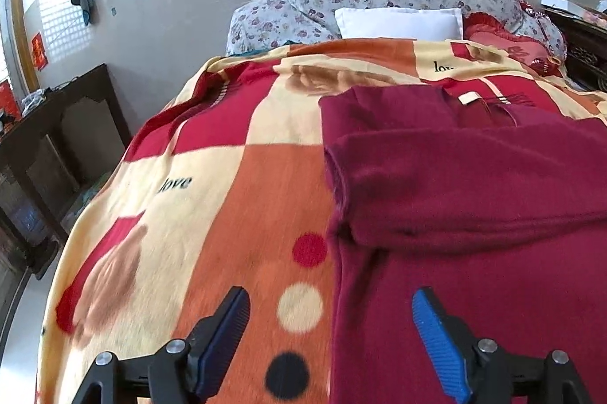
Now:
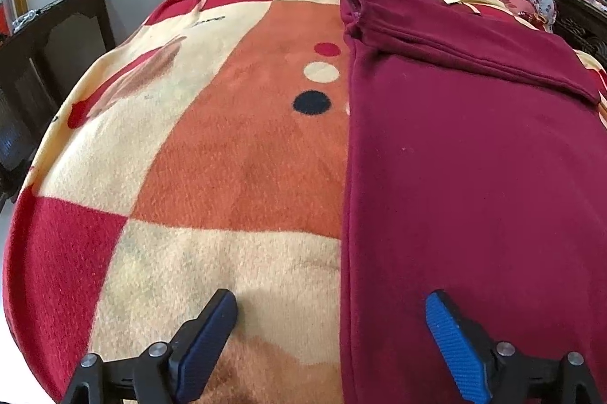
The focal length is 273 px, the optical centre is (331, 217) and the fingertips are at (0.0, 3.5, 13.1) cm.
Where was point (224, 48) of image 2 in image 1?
[186, 259]
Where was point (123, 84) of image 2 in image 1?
[96, 295]
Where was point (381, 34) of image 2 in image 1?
[374, 230]
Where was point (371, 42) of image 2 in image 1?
[364, 240]
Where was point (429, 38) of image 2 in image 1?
[439, 216]
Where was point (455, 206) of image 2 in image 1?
out of view
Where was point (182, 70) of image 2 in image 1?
[146, 299]
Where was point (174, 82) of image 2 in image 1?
[139, 322]
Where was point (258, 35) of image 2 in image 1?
[226, 226]
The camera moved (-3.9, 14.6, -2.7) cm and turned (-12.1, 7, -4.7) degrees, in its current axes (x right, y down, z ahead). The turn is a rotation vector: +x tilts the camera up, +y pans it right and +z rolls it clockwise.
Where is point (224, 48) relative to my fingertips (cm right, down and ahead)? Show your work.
Same point in image 1: (186, 259)
Lens distortion: too large to triangulate
Depth by eye ≈ 21.2 cm
Right of the camera ≈ -10.4 cm
Down from the camera ≈ -16.3 cm
Offset = (right, down, depth) - fingertips = (-10.4, -16.3, 21.2) - (0.0, 3.5, 13.1) = (-10.4, -19.8, 8.1) cm
Between the fingers? no
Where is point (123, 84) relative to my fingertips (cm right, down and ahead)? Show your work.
Same point in image 1: (96, 295)
Lens distortion: too large to triangulate
Depth by eye ≈ 18.3 cm
Right of the camera ≈ -20.3 cm
Down from the camera ≈ -12.9 cm
Offset = (right, down, depth) - fingertips = (-20.3, -12.9, 18.3) - (0.0, 3.5, 13.1) = (-20.3, -16.4, 5.2) cm
Between the fingers? no
